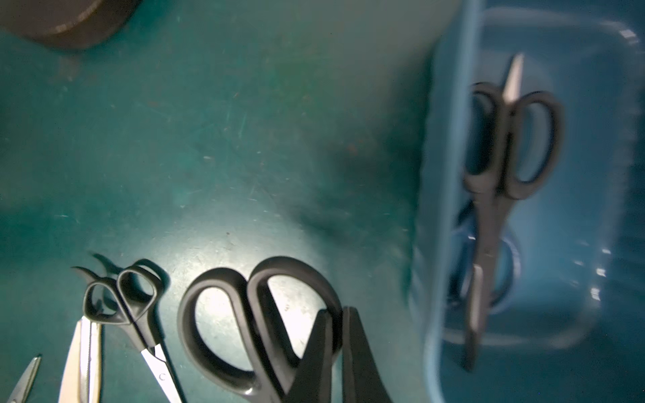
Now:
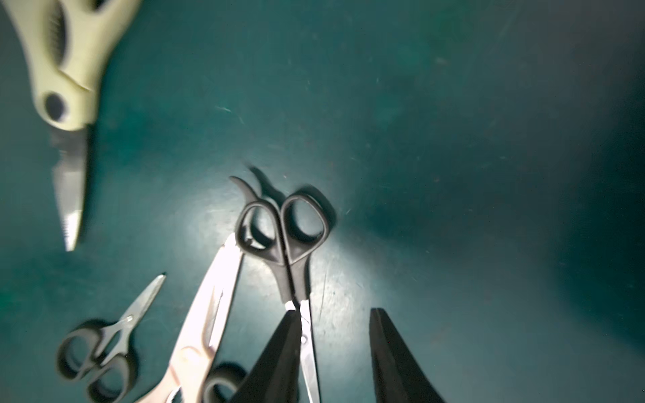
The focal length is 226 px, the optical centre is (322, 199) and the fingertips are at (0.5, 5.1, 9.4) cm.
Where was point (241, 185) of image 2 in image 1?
[81, 271]
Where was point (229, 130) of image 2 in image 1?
[70, 230]
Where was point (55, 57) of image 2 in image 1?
out of view
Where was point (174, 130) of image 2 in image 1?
[25, 239]
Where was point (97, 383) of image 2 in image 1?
out of view
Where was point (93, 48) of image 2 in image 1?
out of view
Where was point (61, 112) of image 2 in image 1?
out of view
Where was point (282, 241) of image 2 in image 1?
[123, 305]
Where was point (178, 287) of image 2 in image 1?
[54, 361]
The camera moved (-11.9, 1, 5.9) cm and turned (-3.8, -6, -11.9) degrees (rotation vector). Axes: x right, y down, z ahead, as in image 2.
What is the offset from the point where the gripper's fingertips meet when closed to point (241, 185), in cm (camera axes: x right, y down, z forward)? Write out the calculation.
Match in image 1: (81, 271)
Lens distortion: small
Without the rotation = (81, 271) rotated by (3.8, 6, 11.9) degrees = (122, 206)
Shift in x = 122 − 241 = -119 px
Pixels from centre = 122 − 322 = -200 px
Depth = (focal length × move right − pixels from centre × move ahead) ÷ shift = (226 × (-11.9) − (-200) × 5.9) ÷ (-119) = (-2689.4 − (-1180)) ÷ (-119) = -1509.4 ÷ (-119) = 12.7 cm
Right of the camera = (x − centre x) × depth ÷ focal length = (241 − 322) × 12.7 ÷ 226 = -4.6 cm
Down from the camera = (y − centre y) × depth ÷ focal length = (185 − 199) × 12.7 ÷ 226 = -0.8 cm
From the fingertips = (right, down, depth) − fingertips = (-4.6, -0.8, 12.7) − (0.5, 5.1, 9.4) = (-5.1, -5.9, 3.3) cm
Between the fingers? no
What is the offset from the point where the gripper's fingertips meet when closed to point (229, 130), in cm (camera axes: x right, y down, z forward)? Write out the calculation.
Match in image 1: (70, 230)
Lens distortion: small
Without the rotation = (70, 230) rotated by (3.8, 6, 11.9) degrees = (118, 168)
Shift in x = 118 − 229 = -111 px
Pixels from centre = 118 − 322 = -204 px
Depth = (focal length × move right − pixels from centre × move ahead) ÷ shift = (226 × (-11.9) − (-204) × 5.9) ÷ (-111) = (-2689.4 − (-1203.6)) ÷ (-111) = -1485.8 ÷ (-111) = 13.4 cm
Right of the camera ≈ -5.5 cm
Down from the camera ≈ -3.8 cm
From the fingertips = (right, down, depth) − fingertips = (-5.5, -3.8, 13.4) − (0.5, 5.1, 9.4) = (-6.0, -8.9, 4.0) cm
Between the fingers? no
